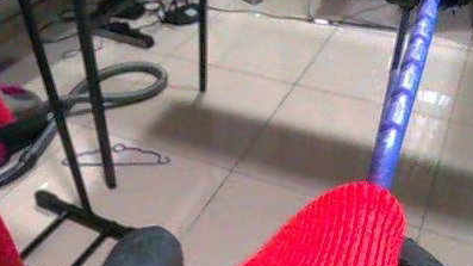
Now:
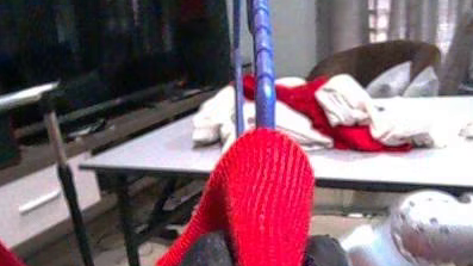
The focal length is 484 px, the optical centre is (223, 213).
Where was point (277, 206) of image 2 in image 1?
moved
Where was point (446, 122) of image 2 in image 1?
out of view
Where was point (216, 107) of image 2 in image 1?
out of view
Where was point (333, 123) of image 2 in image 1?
out of view
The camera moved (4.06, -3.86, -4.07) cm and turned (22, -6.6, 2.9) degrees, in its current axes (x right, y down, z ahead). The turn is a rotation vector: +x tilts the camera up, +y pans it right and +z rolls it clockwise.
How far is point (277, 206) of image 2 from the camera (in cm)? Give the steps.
Match in image 1: it moved, so can't triangulate
Estimated depth ≈ 7.7 cm
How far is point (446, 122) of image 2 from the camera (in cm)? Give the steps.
Match in image 1: out of view, so can't triangulate
Estimated depth ≈ 105.5 cm
